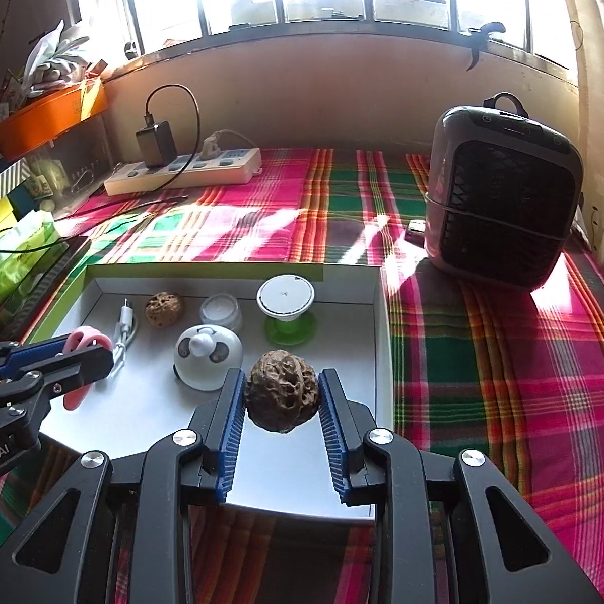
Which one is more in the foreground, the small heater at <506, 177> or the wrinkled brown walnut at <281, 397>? The wrinkled brown walnut.
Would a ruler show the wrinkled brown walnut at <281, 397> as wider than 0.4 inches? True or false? True.
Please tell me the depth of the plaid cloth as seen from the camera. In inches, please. About 7.0 inches.
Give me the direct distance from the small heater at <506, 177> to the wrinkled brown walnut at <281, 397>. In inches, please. About 7.3 inches.
